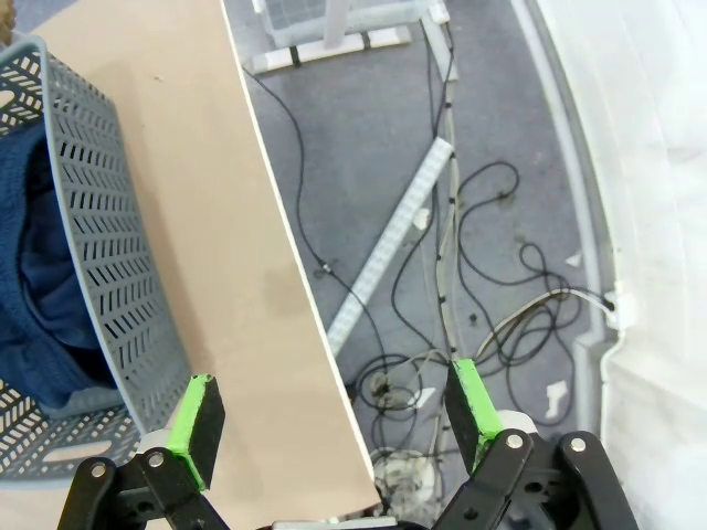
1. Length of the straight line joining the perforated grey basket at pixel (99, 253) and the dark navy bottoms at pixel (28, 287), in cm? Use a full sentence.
A string stretched from the perforated grey basket at pixel (99, 253) to the dark navy bottoms at pixel (28, 287) would measure 5.5 cm.
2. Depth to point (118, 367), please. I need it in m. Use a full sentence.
Point (118, 367) sits 0.207 m from the camera.
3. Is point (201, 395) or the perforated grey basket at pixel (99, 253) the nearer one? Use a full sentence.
Depth-wise, of point (201, 395) and the perforated grey basket at pixel (99, 253), the nearer is point (201, 395).
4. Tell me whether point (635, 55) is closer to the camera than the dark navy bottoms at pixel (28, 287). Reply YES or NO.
NO.
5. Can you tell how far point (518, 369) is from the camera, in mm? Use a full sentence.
Measured from the camera, point (518, 369) is 1321 mm away.
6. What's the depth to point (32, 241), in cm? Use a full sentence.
From the lens, point (32, 241) is about 20.1 cm away.
